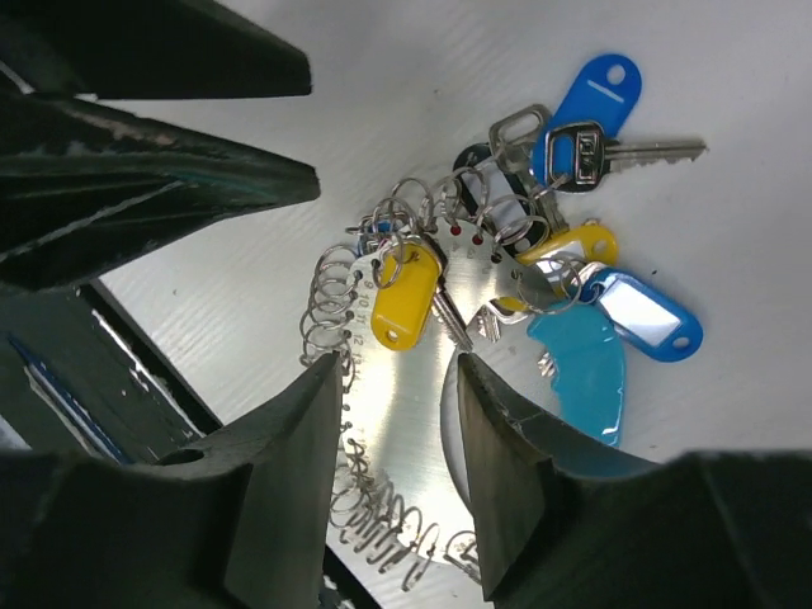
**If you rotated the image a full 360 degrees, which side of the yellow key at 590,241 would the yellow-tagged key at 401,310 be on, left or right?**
Left.

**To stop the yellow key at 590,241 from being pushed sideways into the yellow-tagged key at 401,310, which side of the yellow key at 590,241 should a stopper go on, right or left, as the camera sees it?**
Left.

